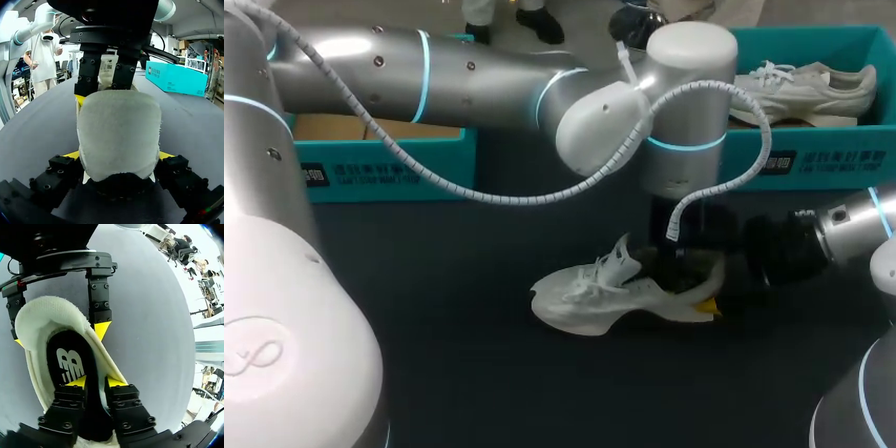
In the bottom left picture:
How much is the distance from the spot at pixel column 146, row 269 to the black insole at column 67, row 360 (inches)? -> Close to 12.1 inches.
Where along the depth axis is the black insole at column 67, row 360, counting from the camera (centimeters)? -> Its depth is about 10.4 centimeters.
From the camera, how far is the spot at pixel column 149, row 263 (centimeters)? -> Estimated at 24.6 centimeters.
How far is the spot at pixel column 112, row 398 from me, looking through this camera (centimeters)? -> 7.0 centimeters, roughly.
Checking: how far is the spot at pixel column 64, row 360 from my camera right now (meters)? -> Depth: 0.103 meters.
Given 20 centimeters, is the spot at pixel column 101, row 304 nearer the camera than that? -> yes
